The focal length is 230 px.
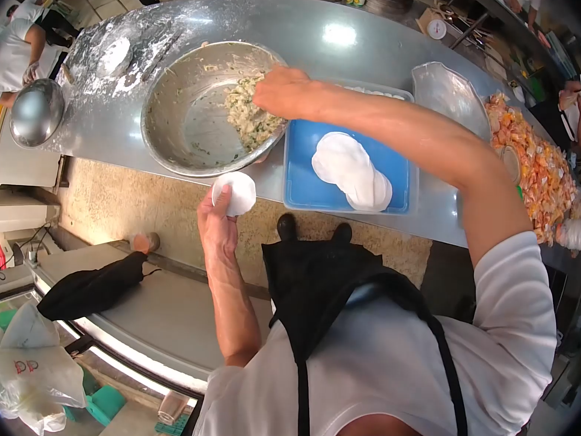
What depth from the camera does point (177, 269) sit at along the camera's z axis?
1241 mm

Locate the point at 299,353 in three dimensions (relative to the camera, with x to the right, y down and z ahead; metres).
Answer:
(0.011, 0.154, 0.226)

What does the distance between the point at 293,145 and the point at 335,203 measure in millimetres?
155

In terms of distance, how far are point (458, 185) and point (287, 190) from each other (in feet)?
1.130

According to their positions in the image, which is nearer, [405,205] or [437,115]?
[437,115]

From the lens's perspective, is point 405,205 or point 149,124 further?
point 405,205

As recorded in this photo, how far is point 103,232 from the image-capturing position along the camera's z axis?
1.459 metres

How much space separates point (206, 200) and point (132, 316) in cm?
81.8

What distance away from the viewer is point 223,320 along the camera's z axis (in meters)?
0.378

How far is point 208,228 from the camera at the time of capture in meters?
0.357

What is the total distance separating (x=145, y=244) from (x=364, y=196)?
1.368 m

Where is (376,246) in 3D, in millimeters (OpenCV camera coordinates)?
(557, 188, 1407)

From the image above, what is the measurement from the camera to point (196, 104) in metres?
0.512

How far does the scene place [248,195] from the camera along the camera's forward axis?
1.286 feet

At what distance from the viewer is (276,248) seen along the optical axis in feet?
2.492

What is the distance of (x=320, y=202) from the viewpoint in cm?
48.9

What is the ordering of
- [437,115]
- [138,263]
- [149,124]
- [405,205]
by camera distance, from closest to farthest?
[437,115]
[149,124]
[405,205]
[138,263]

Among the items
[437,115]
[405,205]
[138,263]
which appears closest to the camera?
[437,115]

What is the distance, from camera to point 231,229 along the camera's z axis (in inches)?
15.41

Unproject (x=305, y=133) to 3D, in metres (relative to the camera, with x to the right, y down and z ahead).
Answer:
(0.035, -0.186, 0.478)

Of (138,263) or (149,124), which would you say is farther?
(138,263)

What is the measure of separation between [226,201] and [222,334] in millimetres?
251

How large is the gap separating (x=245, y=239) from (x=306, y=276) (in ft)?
3.157
